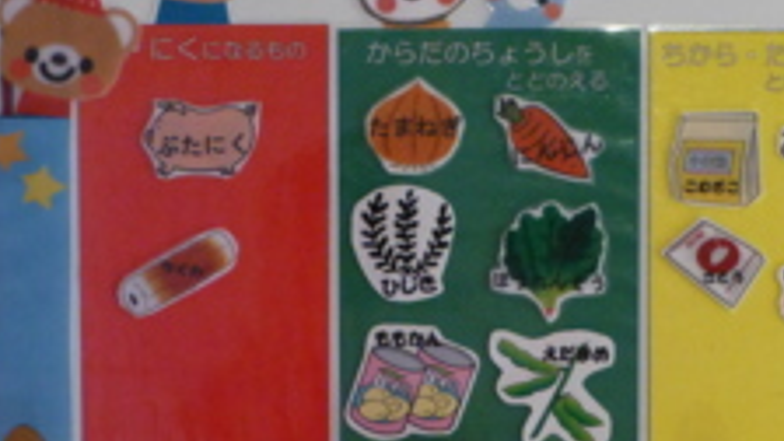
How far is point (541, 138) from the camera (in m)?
0.86
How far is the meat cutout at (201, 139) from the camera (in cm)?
85.0
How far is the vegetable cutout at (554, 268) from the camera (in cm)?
86.1
